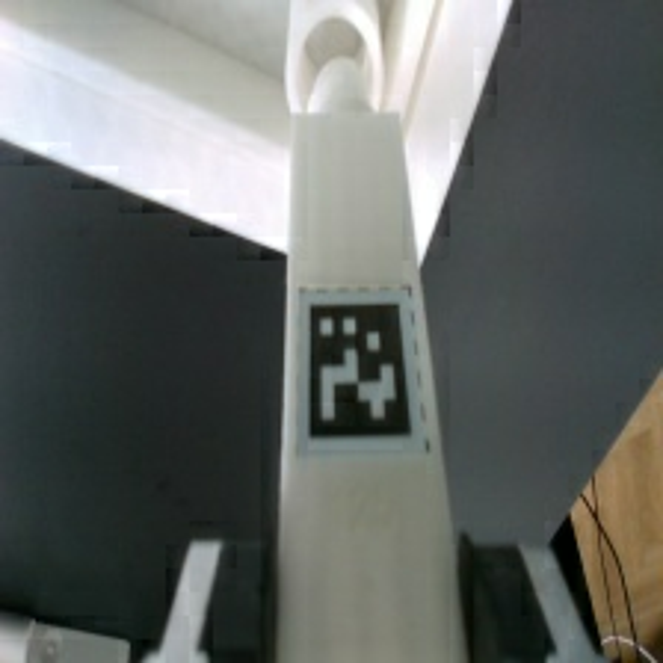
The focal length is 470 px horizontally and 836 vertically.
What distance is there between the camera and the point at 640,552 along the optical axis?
1.73 metres

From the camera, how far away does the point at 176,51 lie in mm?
165

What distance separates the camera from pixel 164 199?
0.17 metres

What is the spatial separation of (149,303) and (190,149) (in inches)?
3.36

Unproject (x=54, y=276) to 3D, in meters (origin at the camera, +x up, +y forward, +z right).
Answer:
(0.013, 0.223, -0.134)

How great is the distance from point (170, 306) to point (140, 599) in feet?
0.59

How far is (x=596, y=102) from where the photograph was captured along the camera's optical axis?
195 mm

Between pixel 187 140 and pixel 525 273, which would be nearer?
pixel 187 140

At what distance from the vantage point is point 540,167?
208 millimetres

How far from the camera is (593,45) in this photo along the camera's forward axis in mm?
186

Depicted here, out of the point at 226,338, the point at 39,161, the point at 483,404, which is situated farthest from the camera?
the point at 483,404

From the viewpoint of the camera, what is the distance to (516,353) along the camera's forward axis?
25.5cm

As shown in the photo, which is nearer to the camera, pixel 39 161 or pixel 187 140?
pixel 187 140

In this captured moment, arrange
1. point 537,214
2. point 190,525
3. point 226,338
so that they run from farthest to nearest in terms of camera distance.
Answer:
point 190,525 > point 226,338 > point 537,214

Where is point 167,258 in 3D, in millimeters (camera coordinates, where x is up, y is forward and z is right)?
(18, 221, -80)

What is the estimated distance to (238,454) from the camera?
28.4 centimetres

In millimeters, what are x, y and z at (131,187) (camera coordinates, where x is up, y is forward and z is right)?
(28, 169, -74)

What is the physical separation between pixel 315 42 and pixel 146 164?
0.210ft

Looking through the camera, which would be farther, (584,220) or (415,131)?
(584,220)

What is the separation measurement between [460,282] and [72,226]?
0.18m

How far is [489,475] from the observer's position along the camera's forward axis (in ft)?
0.98

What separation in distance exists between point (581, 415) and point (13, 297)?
1.018ft

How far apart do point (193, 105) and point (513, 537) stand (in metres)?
0.28
